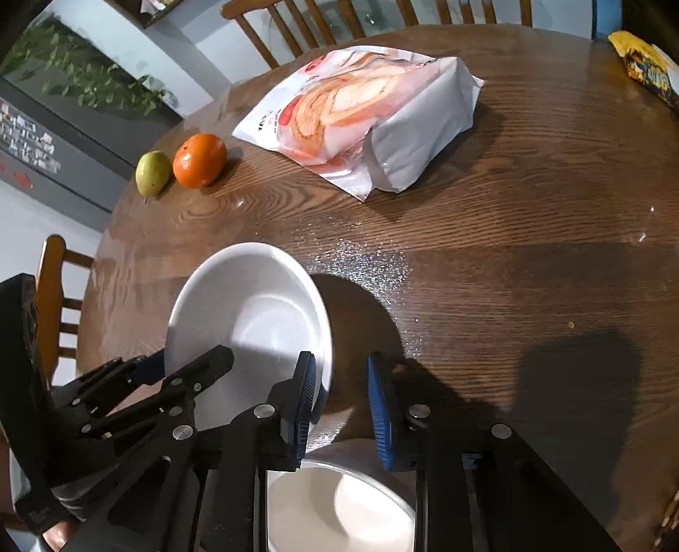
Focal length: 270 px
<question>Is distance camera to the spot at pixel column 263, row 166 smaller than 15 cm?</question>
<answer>no</answer>
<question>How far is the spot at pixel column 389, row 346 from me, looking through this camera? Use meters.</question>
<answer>0.143 m</answer>
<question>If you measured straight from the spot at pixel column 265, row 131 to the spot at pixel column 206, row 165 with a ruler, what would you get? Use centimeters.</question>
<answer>7.0 cm</answer>
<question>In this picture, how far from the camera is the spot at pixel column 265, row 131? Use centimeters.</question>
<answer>21.4 cm</answer>
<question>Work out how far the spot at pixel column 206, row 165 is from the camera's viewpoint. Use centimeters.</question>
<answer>23.1 cm</answer>
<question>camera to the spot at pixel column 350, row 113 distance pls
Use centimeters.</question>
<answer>13.0 cm</answer>
